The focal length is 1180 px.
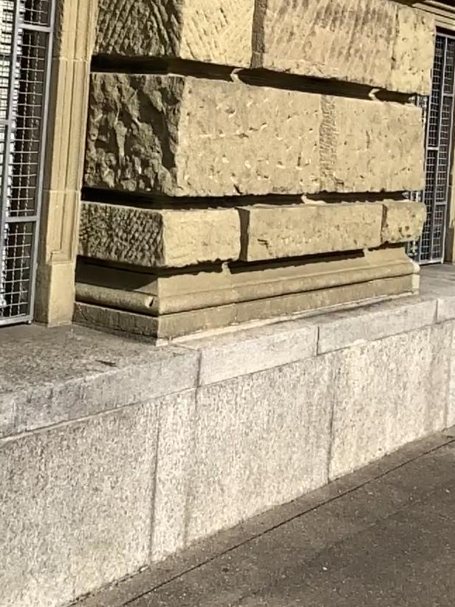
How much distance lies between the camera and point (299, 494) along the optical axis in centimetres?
506

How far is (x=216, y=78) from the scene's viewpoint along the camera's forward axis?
14.9ft

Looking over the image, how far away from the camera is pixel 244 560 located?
4.38 metres

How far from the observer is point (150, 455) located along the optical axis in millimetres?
4255

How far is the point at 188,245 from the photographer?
457 centimetres

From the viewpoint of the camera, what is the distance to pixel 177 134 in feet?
14.6

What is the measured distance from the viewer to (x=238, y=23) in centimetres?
458

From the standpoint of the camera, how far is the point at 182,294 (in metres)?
4.60
